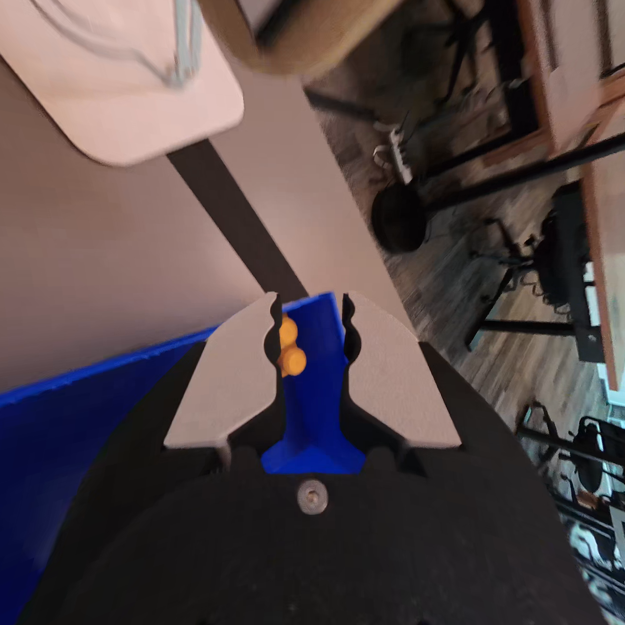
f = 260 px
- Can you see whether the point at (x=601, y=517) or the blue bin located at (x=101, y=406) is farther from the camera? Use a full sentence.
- Comparing the point at (x=601, y=517) with the blue bin located at (x=101, y=406), the object at greater depth is the point at (x=601, y=517).
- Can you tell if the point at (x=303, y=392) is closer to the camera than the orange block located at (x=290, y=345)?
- no
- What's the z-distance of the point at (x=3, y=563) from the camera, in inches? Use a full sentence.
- The z-distance from the camera to the point at (x=3, y=563) is 7.5 in.
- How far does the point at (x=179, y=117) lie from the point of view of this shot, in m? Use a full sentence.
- The distance from the camera to the point at (x=179, y=117) is 0.246 m.
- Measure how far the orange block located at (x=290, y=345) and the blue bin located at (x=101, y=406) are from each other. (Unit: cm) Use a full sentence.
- As the crow flies, the orange block located at (x=290, y=345) to the blue bin located at (x=101, y=406) is 16.6 cm.
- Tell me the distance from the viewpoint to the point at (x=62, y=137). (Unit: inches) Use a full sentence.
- Along the camera's viewing axis, the point at (x=62, y=137) is 8.1 in out.
